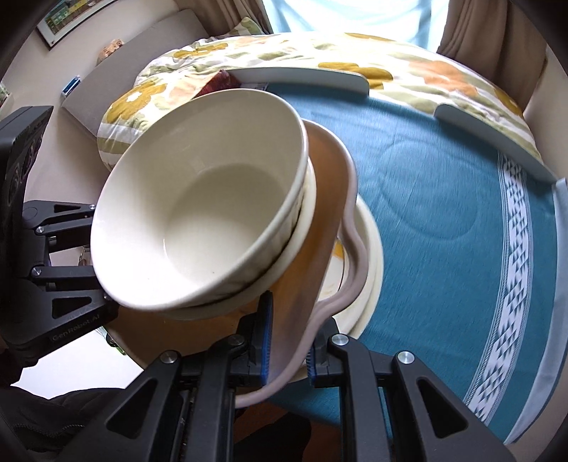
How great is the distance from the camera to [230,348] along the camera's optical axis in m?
0.071

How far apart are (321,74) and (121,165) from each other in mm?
290

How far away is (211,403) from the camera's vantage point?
0.046m

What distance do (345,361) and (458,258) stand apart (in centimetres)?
17.2

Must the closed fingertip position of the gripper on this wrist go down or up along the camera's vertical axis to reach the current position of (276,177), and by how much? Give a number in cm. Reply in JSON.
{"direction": "up", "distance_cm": 6.8}

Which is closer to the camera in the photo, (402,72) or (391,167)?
(391,167)

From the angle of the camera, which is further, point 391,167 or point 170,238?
point 391,167

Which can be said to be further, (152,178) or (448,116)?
(448,116)

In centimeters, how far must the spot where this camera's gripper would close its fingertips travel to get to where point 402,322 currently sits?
10.3

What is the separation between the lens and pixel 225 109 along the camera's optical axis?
93 millimetres

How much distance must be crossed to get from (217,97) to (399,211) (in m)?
0.177

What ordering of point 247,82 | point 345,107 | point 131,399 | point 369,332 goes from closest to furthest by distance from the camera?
point 131,399 → point 369,332 → point 345,107 → point 247,82

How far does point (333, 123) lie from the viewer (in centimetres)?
23.6

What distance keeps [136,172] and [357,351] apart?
0.130m

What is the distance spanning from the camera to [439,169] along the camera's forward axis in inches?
7.41

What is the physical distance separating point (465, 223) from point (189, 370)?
0.250 m

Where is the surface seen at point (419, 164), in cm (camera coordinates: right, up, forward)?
(14.7, 8.5, 19.5)

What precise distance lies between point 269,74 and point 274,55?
595mm

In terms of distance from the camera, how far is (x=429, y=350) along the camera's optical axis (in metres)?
0.139

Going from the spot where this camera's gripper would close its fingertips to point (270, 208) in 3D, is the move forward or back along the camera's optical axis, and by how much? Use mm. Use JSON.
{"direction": "back", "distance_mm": 28}

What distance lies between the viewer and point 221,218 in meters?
0.108

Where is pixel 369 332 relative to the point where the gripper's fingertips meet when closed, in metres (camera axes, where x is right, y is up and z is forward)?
(0.067, -0.036, 0.027)

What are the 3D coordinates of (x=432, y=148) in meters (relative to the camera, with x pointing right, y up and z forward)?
(0.176, 0.112, 0.198)

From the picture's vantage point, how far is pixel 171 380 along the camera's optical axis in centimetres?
5.3

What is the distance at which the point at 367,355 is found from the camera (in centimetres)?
6.6

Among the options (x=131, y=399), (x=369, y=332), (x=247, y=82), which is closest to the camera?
(x=131, y=399)

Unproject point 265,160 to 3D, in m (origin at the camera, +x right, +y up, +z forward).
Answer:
(-0.009, 0.041, 0.105)
